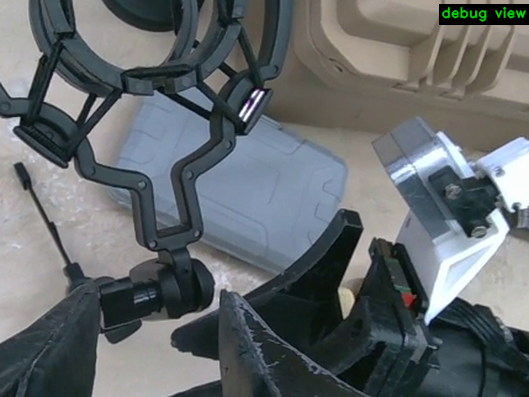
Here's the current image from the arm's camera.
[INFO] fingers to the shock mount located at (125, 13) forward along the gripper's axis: 0.371 m
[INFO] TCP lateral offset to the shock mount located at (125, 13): 0.048 m left
